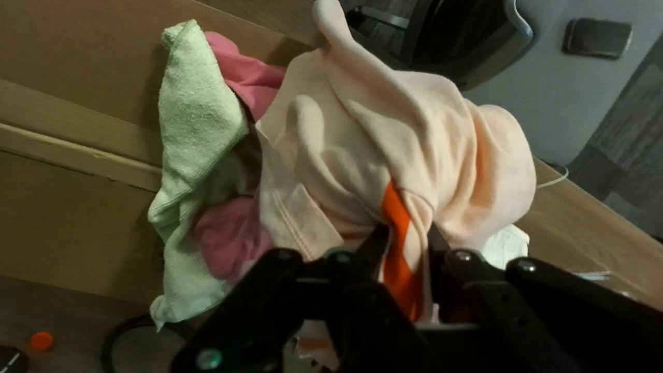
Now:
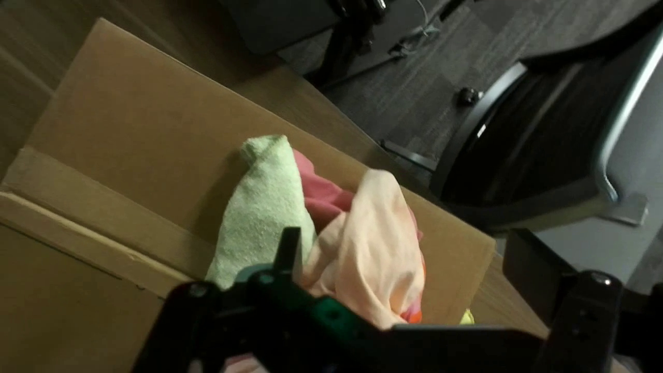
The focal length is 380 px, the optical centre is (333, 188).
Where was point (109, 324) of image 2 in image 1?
[95, 212]
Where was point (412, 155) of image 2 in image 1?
[392, 18]
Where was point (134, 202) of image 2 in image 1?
[80, 106]
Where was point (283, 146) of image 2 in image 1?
[192, 30]
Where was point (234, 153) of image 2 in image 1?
[158, 45]
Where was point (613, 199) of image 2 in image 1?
[528, 32]
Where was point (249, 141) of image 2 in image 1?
[166, 31]
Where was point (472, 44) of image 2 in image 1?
out of view
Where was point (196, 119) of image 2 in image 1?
[111, 15]
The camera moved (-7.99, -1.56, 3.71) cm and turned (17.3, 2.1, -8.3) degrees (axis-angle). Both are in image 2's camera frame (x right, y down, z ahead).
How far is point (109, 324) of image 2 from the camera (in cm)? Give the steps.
Same point in image 1: (95, 212)
Lens distortion: small
Without the rotation = (95, 212) rotated by (-17.3, -2.1, 8.3) degrees = (52, 295)
Disparity in x = 52 - 109 = -57 px
Pixels from centre = 52 - 333 = -281 px
Depth = (focal length × move right - pixels from centre × move ahead) / disparity = (380 × (-7.99) - (-281) × 3.71) / (-57) = (-3036.2 - (-1042.51)) / (-57) = -1993.69 / (-57) = 35.0 cm
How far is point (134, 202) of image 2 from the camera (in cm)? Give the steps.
Same point in image 1: (80, 106)
Lens distortion: small
Without the rotation = (80, 106) rotated by (-17.3, -2.1, 8.3) degrees = (74, 185)
Disparity in x = 74 - 134 = -60 px
Pixels from centre = 74 - 333 = -259 px
Depth = (focal length × move right - pixels from centre × move ahead) / disparity = (380 × (-7.99) - (-259) × 3.71) / (-60) = (-3036.2 - (-960.89)) / (-60) = -2075.31 / (-60) = 34.6 cm
